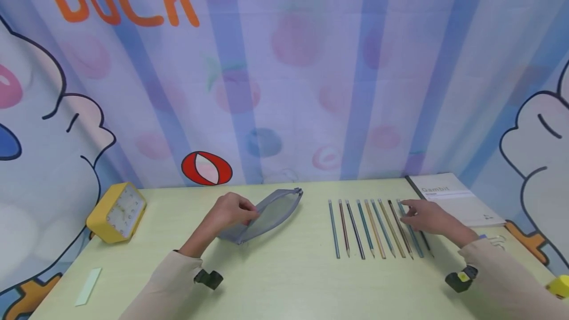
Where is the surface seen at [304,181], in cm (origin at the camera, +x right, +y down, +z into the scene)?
(5.9, 7.3, 72.3)

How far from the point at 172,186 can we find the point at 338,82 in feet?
1.869

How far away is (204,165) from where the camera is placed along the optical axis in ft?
2.141

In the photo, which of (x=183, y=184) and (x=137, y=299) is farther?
(x=183, y=184)

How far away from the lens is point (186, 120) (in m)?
0.558

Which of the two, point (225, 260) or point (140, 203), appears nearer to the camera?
point (225, 260)

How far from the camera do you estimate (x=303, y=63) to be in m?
0.492

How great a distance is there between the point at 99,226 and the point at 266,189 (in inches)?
15.79

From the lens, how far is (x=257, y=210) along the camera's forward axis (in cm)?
51.3

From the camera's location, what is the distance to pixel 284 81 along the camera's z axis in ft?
1.681

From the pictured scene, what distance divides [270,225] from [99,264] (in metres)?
0.384

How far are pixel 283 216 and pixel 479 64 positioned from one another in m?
0.589

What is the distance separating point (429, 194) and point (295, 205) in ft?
1.278

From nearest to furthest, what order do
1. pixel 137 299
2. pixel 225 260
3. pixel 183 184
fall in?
pixel 137 299
pixel 225 260
pixel 183 184

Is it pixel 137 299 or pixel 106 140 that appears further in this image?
pixel 106 140

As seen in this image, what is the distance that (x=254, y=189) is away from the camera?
0.693 metres

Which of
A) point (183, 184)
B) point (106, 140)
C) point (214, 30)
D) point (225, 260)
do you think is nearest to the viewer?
point (214, 30)

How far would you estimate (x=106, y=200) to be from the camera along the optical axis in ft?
1.757

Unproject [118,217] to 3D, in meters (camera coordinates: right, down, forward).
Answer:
(-0.394, 0.149, 0.542)

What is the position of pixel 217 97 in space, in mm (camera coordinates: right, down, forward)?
(-153, -156, 521)

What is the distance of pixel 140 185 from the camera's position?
70.0 centimetres

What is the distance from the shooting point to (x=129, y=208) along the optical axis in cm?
58.6

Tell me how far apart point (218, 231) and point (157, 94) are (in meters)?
0.362
